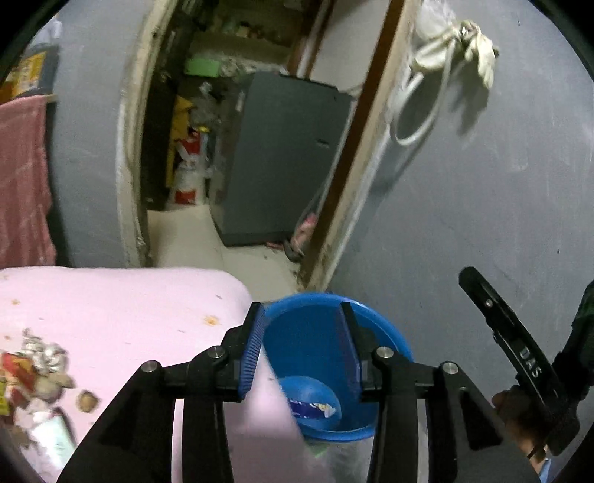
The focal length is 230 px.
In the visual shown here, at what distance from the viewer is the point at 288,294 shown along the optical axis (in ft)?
3.279

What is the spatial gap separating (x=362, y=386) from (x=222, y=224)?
1.070 metres

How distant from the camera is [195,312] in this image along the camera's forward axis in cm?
20.4

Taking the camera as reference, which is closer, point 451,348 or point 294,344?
point 294,344

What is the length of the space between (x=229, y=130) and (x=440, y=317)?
1.142m

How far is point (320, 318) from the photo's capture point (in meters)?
0.424

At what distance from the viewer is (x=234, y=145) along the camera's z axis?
85.1 centimetres

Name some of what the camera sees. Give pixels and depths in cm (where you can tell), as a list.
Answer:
- grey fridge [286, 156]: 95.7 cm
- pink-covered bed [123, 308]: 17.7 cm
- blue plastic bin [319, 357]: 47.7 cm
- grey wall [483, 208]: 45.4 cm
- blue-and-white wrapper [314, 408]: 45.2 cm
- red cloth [22, 178]

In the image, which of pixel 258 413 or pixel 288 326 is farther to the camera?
pixel 288 326

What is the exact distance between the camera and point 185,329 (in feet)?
0.606

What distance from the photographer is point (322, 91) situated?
2.714ft

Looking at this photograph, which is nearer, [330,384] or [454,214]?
[330,384]

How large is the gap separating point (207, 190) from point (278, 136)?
0.775 metres

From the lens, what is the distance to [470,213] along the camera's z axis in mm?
492

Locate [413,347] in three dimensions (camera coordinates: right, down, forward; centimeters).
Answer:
(39.3, 33.4, 65.7)

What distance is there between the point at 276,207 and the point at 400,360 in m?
1.070

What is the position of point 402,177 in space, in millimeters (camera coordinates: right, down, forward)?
(363, -255, 707)

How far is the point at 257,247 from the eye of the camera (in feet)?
3.957
